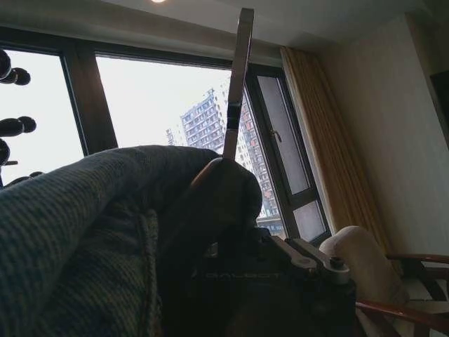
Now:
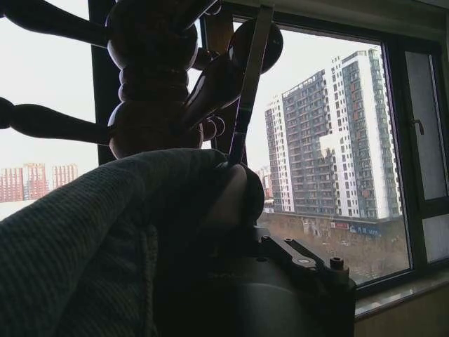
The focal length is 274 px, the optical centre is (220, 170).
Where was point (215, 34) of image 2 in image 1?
[80, 70]
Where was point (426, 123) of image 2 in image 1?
[283, 132]
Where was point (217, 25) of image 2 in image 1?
[80, 63]
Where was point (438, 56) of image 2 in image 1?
[283, 79]
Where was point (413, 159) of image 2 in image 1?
[278, 162]
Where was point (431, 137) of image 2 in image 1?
[289, 142]
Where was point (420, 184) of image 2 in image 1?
[287, 182]
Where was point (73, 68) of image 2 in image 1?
out of view
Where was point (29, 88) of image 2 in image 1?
out of view
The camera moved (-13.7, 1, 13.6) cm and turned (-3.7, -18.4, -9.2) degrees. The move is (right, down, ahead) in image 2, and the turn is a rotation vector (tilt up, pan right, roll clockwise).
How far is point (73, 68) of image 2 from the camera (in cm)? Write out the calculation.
Match in image 1: out of view, so can't triangulate
Depth by eye ≈ 121.4 cm
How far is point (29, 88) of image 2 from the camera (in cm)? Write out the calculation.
Match in image 1: out of view, so can't triangulate
Depth by eye ≈ 114.2 cm
